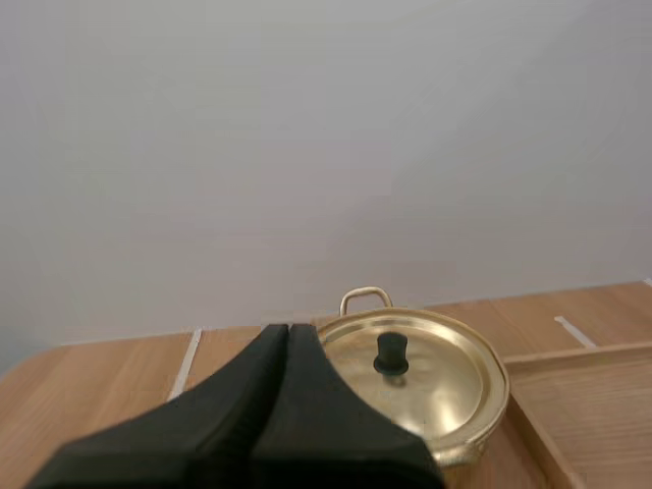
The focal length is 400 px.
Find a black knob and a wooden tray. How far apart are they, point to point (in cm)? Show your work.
Black knob: at (390, 362), depth ≈ 30.0 cm
Wooden tray: at (581, 410), depth ≈ 33.7 cm
Offset in the image plane ≈ 17.8 cm
Depth offset = 33.7 − 30.0 = 3.7 cm
Straight-line distance = √(offset in the image plane² + depth offset²) = √(17.8² + 3.7²) = 18.2 cm
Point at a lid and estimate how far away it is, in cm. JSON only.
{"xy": [420, 366], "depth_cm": 30.8}
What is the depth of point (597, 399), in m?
0.35
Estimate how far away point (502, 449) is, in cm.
31.8
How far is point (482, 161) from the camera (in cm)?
46.1
